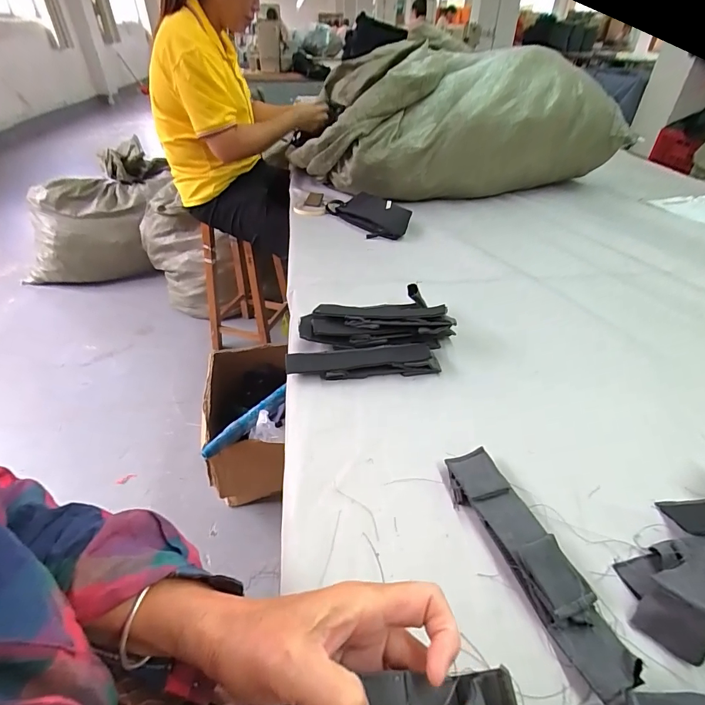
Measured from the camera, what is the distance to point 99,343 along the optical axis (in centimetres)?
178.8

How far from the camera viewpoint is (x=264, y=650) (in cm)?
18.2

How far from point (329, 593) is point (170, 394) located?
1.422m

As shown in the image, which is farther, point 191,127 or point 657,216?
point 191,127

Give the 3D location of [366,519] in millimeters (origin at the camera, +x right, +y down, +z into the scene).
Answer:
(13, 152, 366)

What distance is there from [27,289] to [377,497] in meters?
2.453

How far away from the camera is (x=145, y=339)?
179.7cm

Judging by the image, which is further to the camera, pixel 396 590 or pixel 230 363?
pixel 230 363

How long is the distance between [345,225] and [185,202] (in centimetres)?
64.2

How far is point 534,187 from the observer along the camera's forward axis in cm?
113.8

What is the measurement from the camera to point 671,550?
34.1cm

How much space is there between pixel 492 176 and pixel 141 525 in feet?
3.563

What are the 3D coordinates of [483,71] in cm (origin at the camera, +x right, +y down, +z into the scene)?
(34.1, -72.9, 104.2)

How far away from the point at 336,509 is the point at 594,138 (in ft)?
4.053

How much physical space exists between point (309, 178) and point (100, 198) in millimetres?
1574

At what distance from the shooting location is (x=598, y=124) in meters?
1.080

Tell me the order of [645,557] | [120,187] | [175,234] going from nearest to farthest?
[645,557]
[175,234]
[120,187]

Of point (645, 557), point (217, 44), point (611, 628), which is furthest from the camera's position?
point (217, 44)

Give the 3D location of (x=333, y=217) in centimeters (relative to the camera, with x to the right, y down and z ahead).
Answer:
(-4.4, -32.1, 95.6)

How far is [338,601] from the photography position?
203mm

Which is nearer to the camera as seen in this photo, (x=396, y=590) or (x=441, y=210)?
(x=396, y=590)

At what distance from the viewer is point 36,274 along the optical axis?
2152 mm

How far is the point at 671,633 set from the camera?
288 mm
